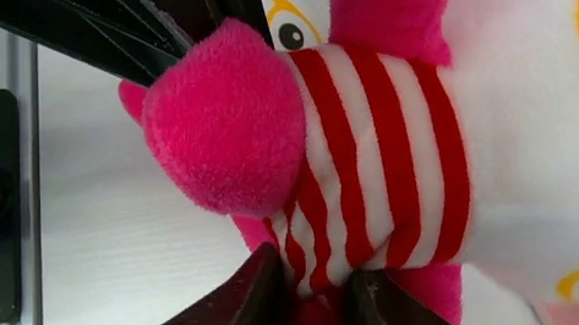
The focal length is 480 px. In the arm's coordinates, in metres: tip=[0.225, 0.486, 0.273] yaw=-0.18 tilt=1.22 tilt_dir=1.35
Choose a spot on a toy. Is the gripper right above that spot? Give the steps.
Toy: at (384, 158)
Going straight down, the gripper lands at: (311, 251)
Gap right in the picture ~ 0.011 m
Gap up in the picture ~ 0.009 m
Picture right, in the arm's axes = (cos(yaw), sin(yaw)) = (cos(-0.18), sin(-0.18)) = (0.984, -0.179)
Picture up, in the arm's axes = (-sin(yaw), cos(yaw)) = (0.179, 0.984)
Move = gap right * picture right + gap up * picture up = 0.011 * (0.984, -0.179) + 0.009 * (0.179, 0.984) = (0.012, 0.007) m
New position = tip + move = (0.225, 0.486) + (0.012, 0.007) = (0.237, 0.493) m
Distance to move = sqrt(0.012**2 + 0.007**2) = 0.014 m
Lined up (within 0.02 m)? 0.014 < 0.02, so yes
